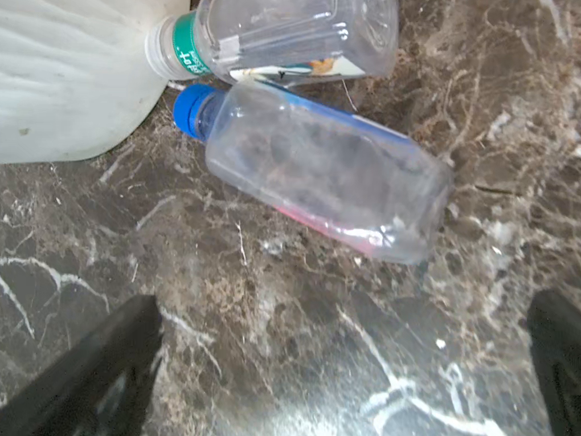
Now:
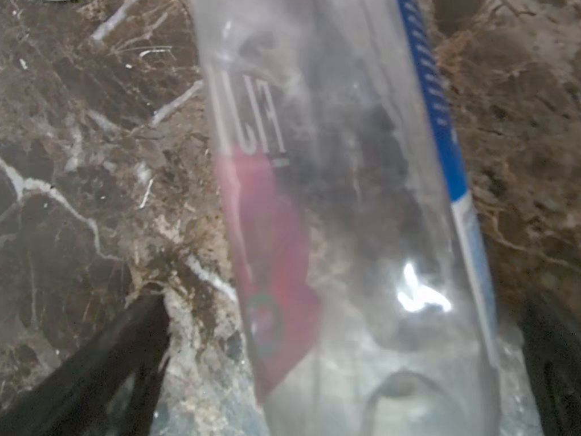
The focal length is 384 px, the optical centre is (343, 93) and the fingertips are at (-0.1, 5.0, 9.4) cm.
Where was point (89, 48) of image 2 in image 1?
[98, 187]
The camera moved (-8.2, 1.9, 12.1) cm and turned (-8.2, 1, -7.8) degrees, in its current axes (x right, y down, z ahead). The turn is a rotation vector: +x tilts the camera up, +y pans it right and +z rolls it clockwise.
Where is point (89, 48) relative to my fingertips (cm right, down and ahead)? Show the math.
Match in image 1: (98, 187)
Lens distortion: small, but non-square pixels can throw off triangulation
Depth ≈ 18.0 cm
Right of the camera = (x − centre x) × depth / focal length = (89 − 343) × 18.0 / 384 = -11.9 cm
Down from the camera = (y − centre y) × depth / focal length = (48 − 93) × 18.0 / 384 = -2.1 cm
Offset = (right, down, depth) − fingertips = (-11.9, -2.1, 18.0) − (-0.1, 5.0, 9.4) = (-11.8, -7.1, 8.6) cm
Between the fingers? no
